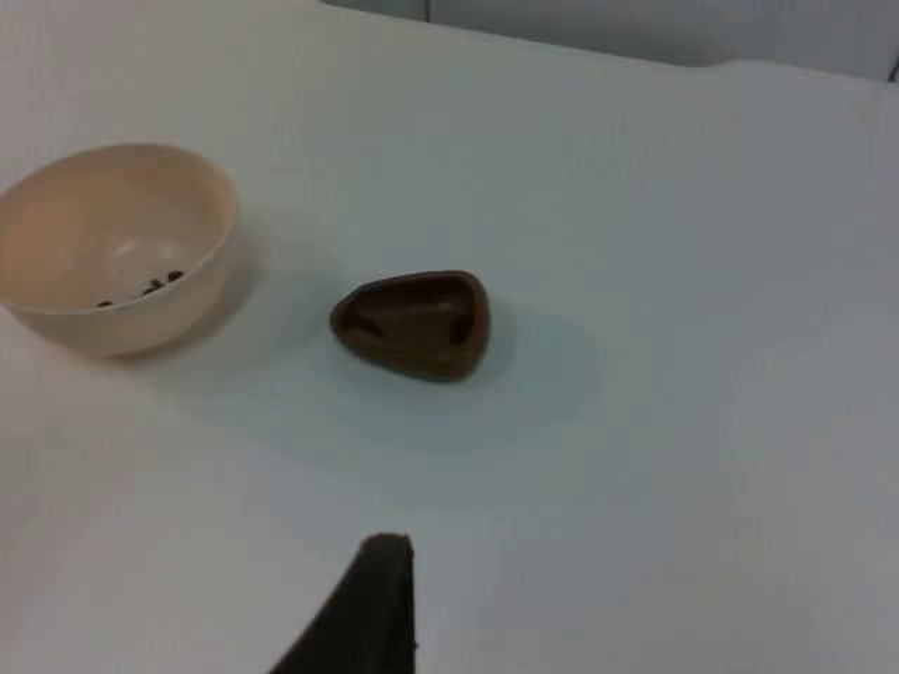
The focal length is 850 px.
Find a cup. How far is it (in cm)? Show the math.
Pixel: (422, 357)
Opposite edges: (330, 327), (489, 327)
Apparent size = 489 - 330 = 159 px
Physical size ~ 9.4 cm
Distance from the camera = focal length * physical size / apparent size = 850 * 9.4 / 159 = 50.3 cm
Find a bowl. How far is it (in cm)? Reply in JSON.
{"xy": [86, 230], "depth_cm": 54.6}
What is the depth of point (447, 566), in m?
0.420
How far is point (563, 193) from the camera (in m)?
0.604
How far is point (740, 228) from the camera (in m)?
0.576
